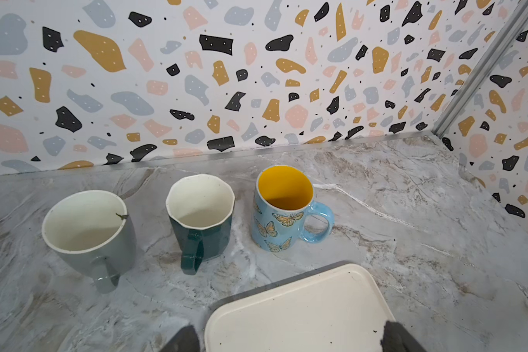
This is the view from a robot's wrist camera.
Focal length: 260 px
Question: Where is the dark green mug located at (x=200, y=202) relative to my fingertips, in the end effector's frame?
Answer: Shift 13.2 cm left, 9.8 cm down and 28.0 cm forward.

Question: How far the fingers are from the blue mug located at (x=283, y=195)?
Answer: Roughly 33.6 cm.

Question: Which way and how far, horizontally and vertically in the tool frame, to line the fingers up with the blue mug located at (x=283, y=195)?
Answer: To line the gripper up with the blue mug located at (x=283, y=195) in its own frame, it should move 1.1 cm left and 10.9 cm down.

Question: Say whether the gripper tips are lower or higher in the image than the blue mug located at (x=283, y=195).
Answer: In the image, the gripper tips appear lower than the blue mug located at (x=283, y=195).

